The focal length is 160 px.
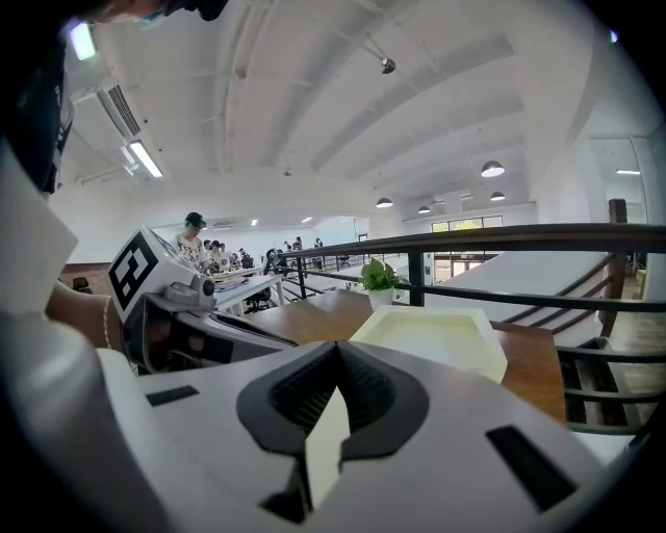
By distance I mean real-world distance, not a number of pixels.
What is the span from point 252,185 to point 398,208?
497.0cm

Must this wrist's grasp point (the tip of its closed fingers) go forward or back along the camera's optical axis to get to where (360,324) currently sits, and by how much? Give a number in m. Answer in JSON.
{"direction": "forward", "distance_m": 0.415}

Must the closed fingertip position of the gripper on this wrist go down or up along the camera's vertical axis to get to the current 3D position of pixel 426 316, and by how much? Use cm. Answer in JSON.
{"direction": "down", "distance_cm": 9.5}

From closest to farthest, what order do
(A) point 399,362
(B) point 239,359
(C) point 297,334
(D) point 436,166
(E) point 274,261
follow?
1. (A) point 399,362
2. (B) point 239,359
3. (C) point 297,334
4. (E) point 274,261
5. (D) point 436,166

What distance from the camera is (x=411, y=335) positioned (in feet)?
1.274

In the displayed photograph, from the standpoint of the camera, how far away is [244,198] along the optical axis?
372.5 centimetres

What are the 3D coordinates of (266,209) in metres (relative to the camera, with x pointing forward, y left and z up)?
(4.004, 1.878, 1.534)

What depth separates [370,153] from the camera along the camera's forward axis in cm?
354.3

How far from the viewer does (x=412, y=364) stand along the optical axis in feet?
0.218

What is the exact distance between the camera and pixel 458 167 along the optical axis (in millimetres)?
3511

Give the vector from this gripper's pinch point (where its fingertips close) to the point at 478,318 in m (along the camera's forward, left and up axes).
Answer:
(0.200, -0.365, -0.079)

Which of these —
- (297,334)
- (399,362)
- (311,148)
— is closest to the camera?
(399,362)

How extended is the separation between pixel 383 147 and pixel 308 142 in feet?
5.958

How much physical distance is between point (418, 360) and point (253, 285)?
57.79 inches

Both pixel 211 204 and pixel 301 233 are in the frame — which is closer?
pixel 211 204

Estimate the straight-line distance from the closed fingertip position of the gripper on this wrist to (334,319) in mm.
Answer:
502

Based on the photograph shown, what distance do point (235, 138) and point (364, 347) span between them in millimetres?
4076

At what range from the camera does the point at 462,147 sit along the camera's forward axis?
2705 millimetres

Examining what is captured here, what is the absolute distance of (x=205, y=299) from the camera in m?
0.130

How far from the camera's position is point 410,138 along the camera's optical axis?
2891 mm

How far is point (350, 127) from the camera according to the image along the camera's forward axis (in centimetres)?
269.8

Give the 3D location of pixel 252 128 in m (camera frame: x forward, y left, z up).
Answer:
(2.292, 1.620, 2.676)

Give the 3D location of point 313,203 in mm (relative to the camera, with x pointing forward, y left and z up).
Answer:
(4478, 642, 1842)

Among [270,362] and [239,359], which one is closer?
[270,362]

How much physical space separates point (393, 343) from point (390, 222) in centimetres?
572.5

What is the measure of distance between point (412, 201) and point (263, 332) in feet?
22.615

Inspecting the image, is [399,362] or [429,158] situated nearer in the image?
[399,362]
